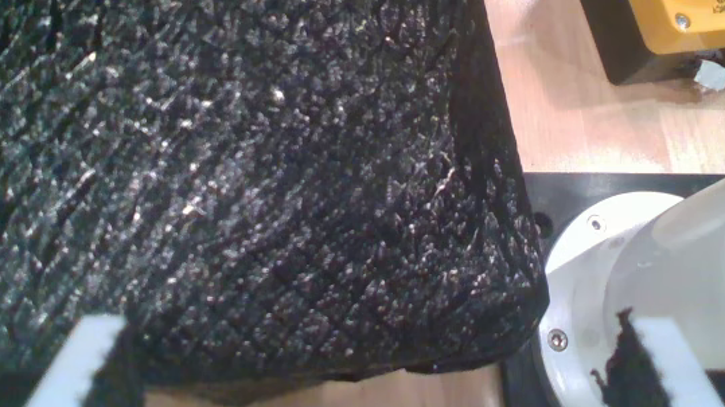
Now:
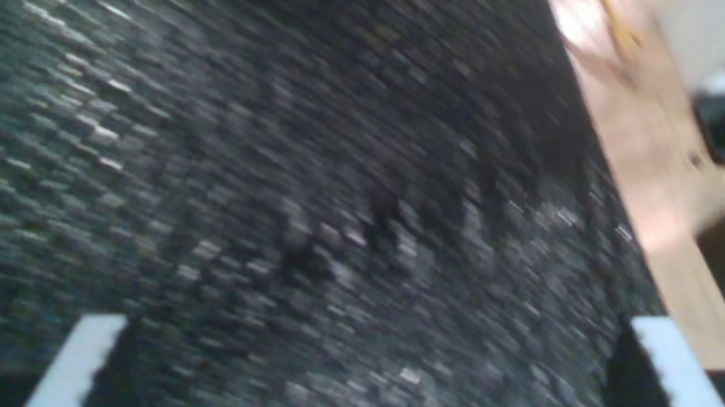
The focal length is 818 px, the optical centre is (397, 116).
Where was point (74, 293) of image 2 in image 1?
out of view
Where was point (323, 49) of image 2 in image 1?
out of view
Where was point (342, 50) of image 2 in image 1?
out of view
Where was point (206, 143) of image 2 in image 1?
out of view
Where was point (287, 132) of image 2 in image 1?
out of view
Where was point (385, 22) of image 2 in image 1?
out of view
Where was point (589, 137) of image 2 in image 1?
out of view
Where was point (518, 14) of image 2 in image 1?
out of view
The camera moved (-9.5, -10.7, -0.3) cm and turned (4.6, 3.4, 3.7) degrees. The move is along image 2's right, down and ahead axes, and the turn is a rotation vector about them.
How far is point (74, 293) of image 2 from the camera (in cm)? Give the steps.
Match in image 1: out of view, so can't triangulate
Depth by eye ≈ 24.7 cm
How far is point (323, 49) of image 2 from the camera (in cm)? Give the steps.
Match in image 1: out of view, so can't triangulate
Depth by eye ≈ 32.9 cm
